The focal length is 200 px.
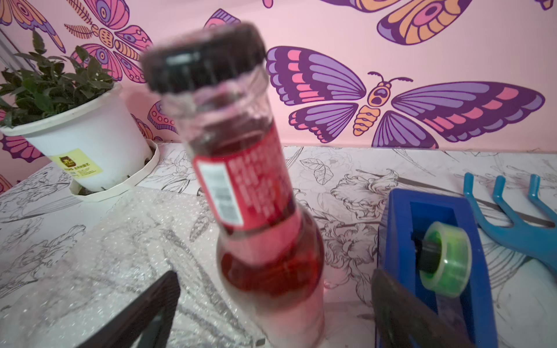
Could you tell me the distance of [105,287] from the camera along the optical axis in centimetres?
23.6

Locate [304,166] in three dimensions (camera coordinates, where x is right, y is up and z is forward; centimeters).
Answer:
(5.1, 0.8, 32.9)

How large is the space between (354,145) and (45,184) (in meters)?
0.661

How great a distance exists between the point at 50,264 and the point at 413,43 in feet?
1.882

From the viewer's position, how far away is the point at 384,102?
31.1 centimetres

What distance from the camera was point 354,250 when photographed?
8.53 inches

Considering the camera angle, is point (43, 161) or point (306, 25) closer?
point (306, 25)

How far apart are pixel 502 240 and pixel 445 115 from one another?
181 millimetres

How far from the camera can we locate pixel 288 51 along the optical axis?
1.011ft

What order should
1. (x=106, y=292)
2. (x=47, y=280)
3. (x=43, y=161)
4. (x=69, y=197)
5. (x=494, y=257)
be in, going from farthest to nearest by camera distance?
(x=43, y=161) → (x=69, y=197) → (x=47, y=280) → (x=106, y=292) → (x=494, y=257)

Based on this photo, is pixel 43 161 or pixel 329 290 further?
pixel 43 161

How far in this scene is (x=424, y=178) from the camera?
269mm

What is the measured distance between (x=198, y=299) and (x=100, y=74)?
0.348 m

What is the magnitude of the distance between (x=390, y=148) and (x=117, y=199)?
482 mm

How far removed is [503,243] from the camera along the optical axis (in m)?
0.192

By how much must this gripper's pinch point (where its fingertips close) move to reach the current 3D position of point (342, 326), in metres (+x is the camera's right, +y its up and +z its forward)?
(0.059, -0.077, 0.077)

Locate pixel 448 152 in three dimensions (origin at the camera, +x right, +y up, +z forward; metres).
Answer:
(0.262, 0.026, 0.293)

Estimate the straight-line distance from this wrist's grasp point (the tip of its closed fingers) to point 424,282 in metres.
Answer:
0.121

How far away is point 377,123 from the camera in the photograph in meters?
0.334

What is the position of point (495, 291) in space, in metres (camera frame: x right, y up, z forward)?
(0.193, -0.099, 0.171)

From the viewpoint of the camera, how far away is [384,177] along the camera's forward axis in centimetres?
28.2

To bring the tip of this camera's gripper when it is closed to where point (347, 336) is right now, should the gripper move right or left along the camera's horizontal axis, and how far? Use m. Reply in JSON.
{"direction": "right", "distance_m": 0.062}

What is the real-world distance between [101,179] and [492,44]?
1.998 feet

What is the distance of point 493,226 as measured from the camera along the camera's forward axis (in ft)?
0.664

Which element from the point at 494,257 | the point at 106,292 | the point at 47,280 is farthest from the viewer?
the point at 47,280

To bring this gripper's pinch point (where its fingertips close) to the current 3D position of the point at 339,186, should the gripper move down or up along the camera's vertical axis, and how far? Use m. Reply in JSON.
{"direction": "up", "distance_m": 0.030}

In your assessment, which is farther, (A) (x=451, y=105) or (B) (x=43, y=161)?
(B) (x=43, y=161)
